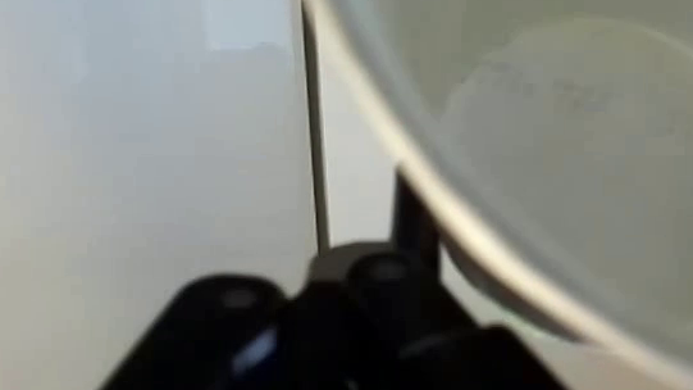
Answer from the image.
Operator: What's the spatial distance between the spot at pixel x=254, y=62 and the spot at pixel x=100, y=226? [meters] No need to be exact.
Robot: roughly 0.3 m
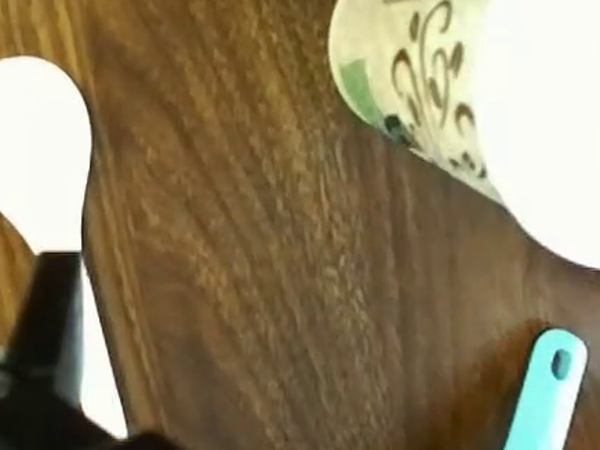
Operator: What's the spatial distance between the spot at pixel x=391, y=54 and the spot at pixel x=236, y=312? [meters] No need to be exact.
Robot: roughly 0.1 m
